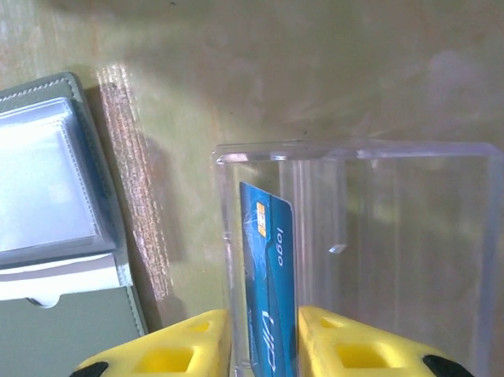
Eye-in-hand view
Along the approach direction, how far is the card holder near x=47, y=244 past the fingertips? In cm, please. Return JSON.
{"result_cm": 6}
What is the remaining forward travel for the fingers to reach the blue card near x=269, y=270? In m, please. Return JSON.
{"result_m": 0.01}
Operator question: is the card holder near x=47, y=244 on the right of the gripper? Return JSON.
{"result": false}
